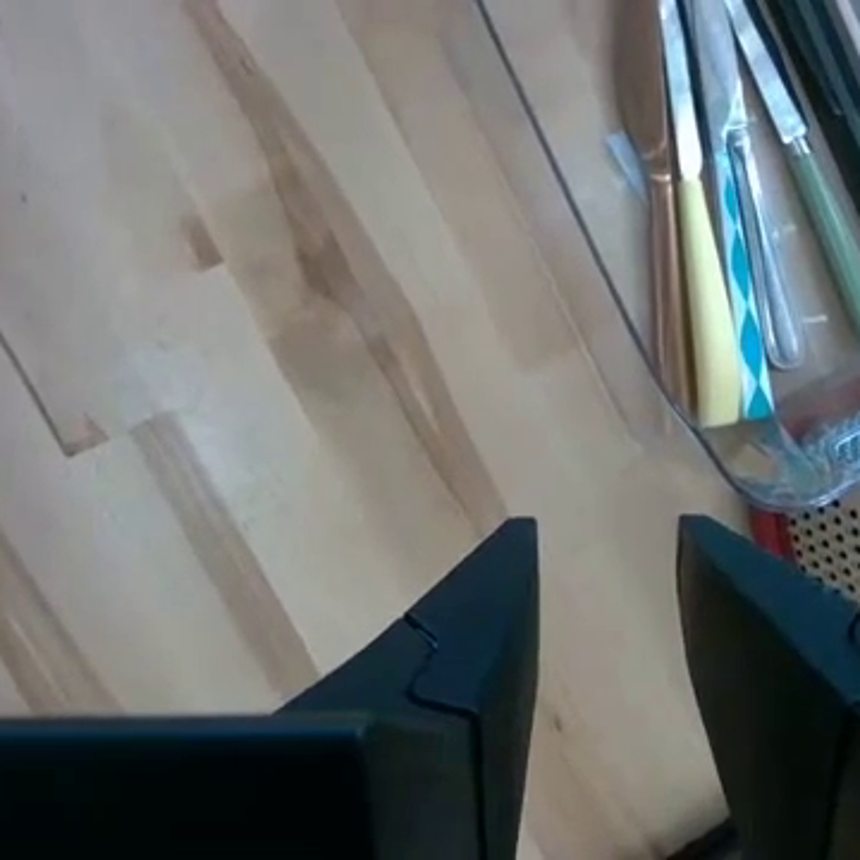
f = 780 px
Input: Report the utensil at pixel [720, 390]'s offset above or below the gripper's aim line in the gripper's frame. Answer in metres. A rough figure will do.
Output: down by 0.05m
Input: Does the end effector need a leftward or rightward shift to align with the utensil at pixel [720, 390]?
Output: right
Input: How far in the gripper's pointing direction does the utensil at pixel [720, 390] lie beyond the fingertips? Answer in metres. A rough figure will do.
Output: about 0.23m
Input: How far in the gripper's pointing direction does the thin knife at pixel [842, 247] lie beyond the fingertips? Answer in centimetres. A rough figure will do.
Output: about 27cm
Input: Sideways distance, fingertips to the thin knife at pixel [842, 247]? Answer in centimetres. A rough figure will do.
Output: right by 13cm
